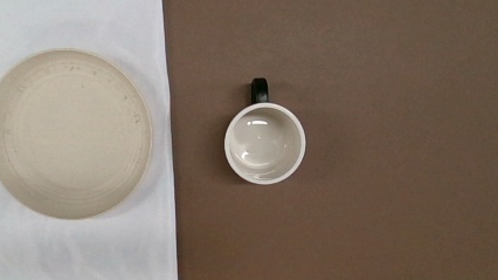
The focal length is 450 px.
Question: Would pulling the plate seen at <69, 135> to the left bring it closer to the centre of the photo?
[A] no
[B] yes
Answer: [A] no

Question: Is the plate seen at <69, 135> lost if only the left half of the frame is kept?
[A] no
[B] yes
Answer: [A] no

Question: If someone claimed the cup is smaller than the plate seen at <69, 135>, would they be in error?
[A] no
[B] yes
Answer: [A] no

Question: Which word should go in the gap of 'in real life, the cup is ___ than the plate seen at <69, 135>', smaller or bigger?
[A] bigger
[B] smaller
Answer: [B] smaller

